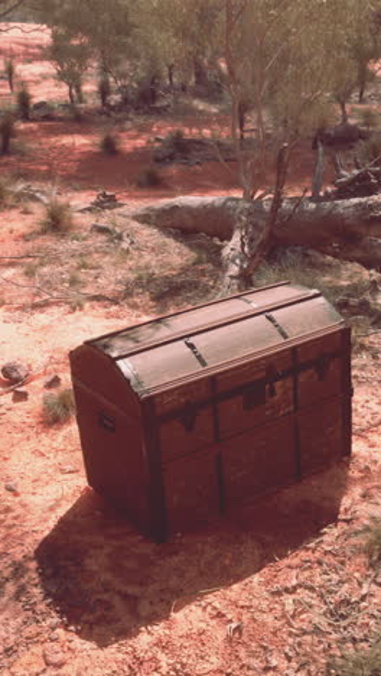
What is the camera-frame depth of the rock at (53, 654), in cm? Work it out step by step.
Edges: (54, 643), (54, 667)
Actual span parallel to the image plane: about 12.6 cm
Span in pixels = 667 - 643 = 24 px
Focal length: about 730 px
Depth = focal length * actual span / span in pixels = 730 * 12.6 / 24 = 383.2 cm
